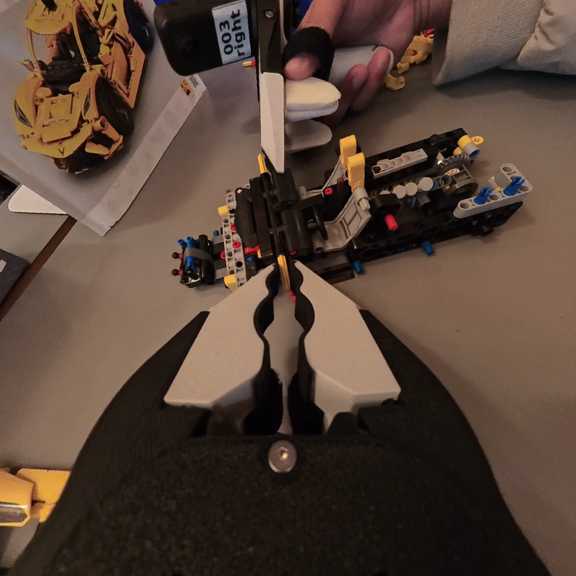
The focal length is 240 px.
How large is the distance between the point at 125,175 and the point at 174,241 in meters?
0.110

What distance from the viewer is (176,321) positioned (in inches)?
7.52

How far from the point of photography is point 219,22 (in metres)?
0.205

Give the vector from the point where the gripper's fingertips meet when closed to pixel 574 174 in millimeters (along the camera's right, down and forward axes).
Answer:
(199, -65, 15)

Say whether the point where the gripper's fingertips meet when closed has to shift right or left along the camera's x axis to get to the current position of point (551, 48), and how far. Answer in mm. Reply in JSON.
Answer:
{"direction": "right", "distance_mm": 196}

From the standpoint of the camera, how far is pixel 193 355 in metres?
0.077

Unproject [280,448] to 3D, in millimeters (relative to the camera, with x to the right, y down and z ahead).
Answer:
(-2, 34, 52)

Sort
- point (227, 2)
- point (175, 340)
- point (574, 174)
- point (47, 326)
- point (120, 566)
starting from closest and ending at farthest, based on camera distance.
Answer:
1. point (120, 566)
2. point (175, 340)
3. point (574, 174)
4. point (227, 2)
5. point (47, 326)

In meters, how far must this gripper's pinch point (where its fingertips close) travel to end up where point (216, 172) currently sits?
0.174

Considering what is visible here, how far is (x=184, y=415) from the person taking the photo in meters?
0.061

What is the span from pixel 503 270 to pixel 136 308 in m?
0.271

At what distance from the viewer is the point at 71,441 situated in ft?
0.549

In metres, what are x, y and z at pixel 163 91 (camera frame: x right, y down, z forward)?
(-0.155, -0.243, 0.300)

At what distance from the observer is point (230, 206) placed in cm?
18.6

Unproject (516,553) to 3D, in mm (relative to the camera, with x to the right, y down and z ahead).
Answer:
(39, 45, 41)

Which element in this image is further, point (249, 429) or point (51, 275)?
point (51, 275)

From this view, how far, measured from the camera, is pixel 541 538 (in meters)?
0.101

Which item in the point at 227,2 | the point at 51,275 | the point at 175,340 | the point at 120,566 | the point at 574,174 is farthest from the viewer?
the point at 51,275

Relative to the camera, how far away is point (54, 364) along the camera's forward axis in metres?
0.200

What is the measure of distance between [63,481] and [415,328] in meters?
0.238

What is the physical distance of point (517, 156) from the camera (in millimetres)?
185

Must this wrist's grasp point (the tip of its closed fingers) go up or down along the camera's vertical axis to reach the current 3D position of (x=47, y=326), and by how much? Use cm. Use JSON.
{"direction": "down", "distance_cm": 4.9}

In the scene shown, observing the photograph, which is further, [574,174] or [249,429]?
[574,174]

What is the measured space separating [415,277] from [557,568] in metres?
0.138

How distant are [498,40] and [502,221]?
0.156 meters

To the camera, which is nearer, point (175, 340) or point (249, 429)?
point (175, 340)
